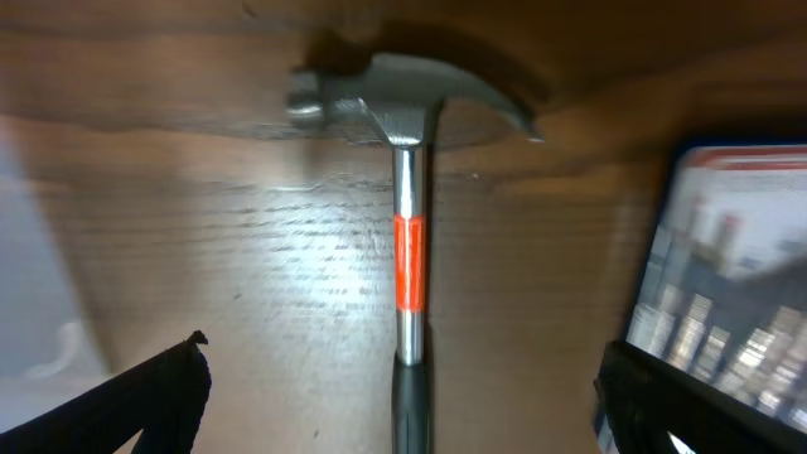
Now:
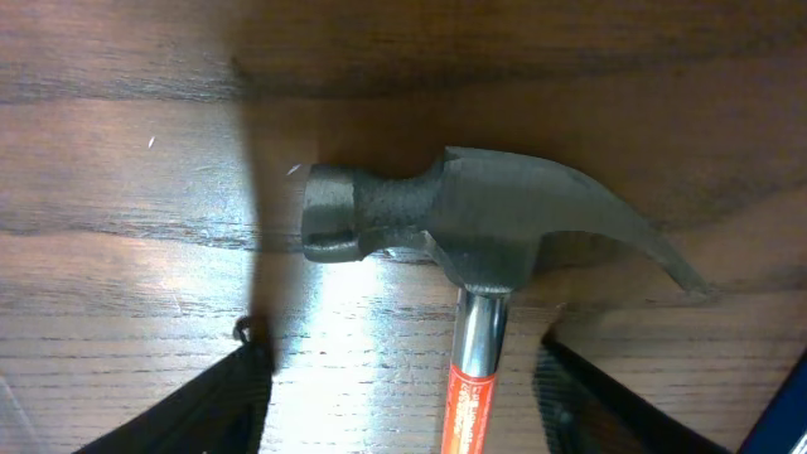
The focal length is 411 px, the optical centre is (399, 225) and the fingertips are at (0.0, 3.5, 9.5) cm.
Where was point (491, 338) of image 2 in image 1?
[415, 186]
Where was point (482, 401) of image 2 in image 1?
[415, 239]
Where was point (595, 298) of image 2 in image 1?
[494, 170]
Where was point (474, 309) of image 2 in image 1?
[400, 162]
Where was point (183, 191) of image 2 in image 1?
[215, 96]
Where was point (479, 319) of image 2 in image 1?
[405, 169]
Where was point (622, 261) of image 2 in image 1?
[507, 139]
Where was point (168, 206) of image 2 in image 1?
[205, 107]
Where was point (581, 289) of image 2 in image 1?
[484, 163]
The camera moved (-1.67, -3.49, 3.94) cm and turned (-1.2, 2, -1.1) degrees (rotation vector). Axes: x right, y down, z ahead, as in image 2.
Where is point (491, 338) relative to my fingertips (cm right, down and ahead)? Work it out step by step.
Match in image 1: (415, 186)
Lens distortion: small
Corrected for the turn = (415, 186) rotated by (1.2, -2, 1.1) degrees = (401, 178)
Disparity in y = 178 − 338 = -160 px
Pixels from centre = 178 − 225 = -47 px
Depth = (focal length × move down − pixels from centre × move ahead) / disparity = (411 × (-3.49) − (-47) × 3.94) / (-160) = (-1434.39 − (-185.18)) / (-160) = -1249.21 / (-160) = 7.8 cm
Right of the camera = (x − centre x) × depth / focal length = (491 − 399) × 7.8 / 411 = 1.7 cm
Down from the camera = (y − centre y) × depth / focal length = (338 − 225) × 7.8 / 411 = 2.1 cm
From the fingertips = (right, down, depth) − fingertips = (1.7, 2.1, 7.8) − (0.0, 3.5, 9.5) = (1.7, -1.4, -1.7) cm
Would closing now pinch that exact spot? no
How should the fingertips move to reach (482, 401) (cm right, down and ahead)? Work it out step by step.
Match in image 1: (415, 239)
Lens distortion: small
Corrected for the turn = (415, 239) rotated by (1.2, -2, 1.1) degrees = (400, 231)
Disparity in y = 231 − 401 = -170 px
Pixels from centre = 231 − 225 = 6 px
Depth = (focal length × move down − pixels from centre × move ahead) / disparity = (411 × (-3.49) − 6 × 3.94) / (-170) = (-1434.39 − 23.64) / (-170) = -1458.03 / (-170) = 8.6 cm
Right of the camera = (x − centre x) × depth / focal length = (482 − 399) × 8.6 / 411 = 1.7 cm
Down from the camera = (y − centre y) × depth / focal length = (401 − 225) × 8.6 / 411 = 3.7 cm
From the fingertips = (right, down, depth) − fingertips = (1.7, 3.7, 8.6) − (0.0, 3.5, 9.5) = (1.7, 0.2, -0.9) cm
Would closing now pinch that exact spot? yes
